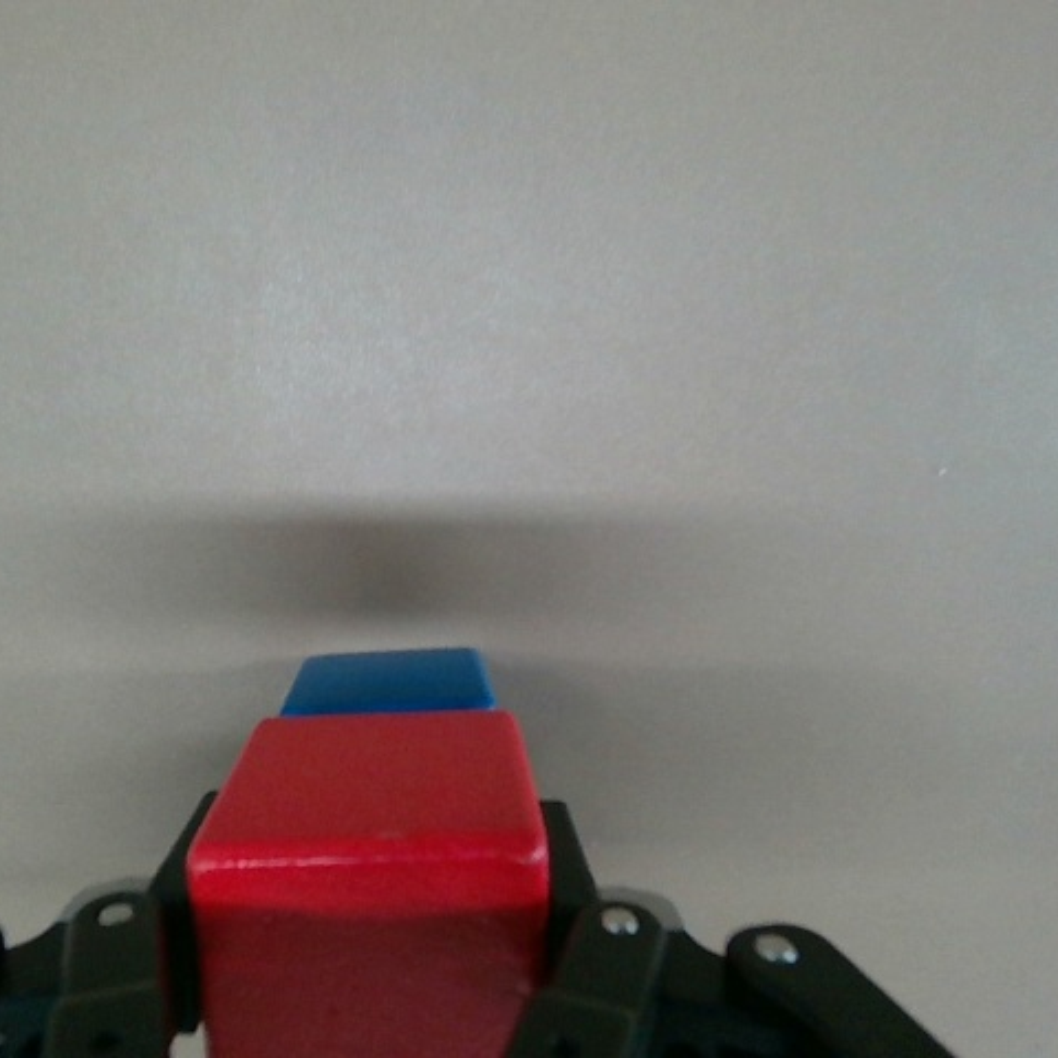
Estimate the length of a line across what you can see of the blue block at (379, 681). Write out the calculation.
Physical span ≈ 4.8 cm
Opposite edges: (291, 685), (489, 678)
Span in the image = √((489 − 291)² + (685 − 678)²) = 198 px
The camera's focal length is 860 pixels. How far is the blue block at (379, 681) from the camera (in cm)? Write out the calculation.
Distance from the camera = focal length × physical span ÷ span in the image = 860 × 4.8 ÷ 198 = 20.8 cm
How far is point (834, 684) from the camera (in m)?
0.243
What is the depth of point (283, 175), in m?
0.221
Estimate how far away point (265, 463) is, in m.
0.229
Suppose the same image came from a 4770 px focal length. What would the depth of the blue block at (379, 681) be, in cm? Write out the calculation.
Distance from the camera = focal length × physical span ÷ span in the image = 4770 × 4.8 ÷ 198 = 115.6 cm
